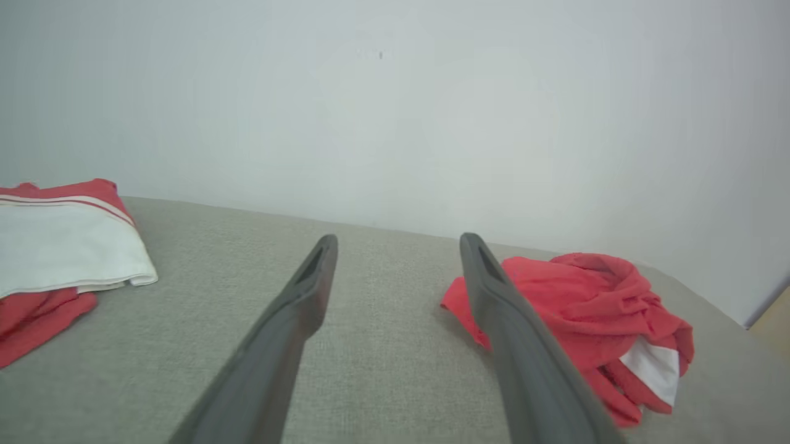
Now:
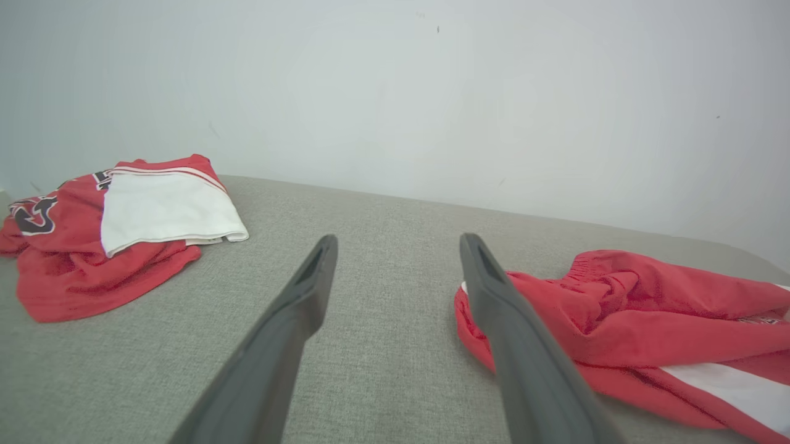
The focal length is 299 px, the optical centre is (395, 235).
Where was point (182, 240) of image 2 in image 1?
[73, 288]
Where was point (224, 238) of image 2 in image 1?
[127, 282]
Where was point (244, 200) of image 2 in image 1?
[158, 231]
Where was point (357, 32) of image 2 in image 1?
[295, 53]
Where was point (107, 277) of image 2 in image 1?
out of view
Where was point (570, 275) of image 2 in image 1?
hidden
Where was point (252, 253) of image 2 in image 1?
[161, 299]
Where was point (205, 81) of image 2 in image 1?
[119, 90]
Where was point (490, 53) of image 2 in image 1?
[428, 85]
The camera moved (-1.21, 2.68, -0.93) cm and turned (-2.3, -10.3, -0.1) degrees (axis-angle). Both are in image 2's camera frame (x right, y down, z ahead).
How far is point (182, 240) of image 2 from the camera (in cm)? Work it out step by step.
Same point in image 1: (73, 288)
Lens distortion: too large to triangulate
Depth ≈ 27.9 cm
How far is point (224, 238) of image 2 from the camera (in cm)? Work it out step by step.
Same point in image 1: (127, 282)
Lens distortion: too large to triangulate
Depth ≈ 31.1 cm
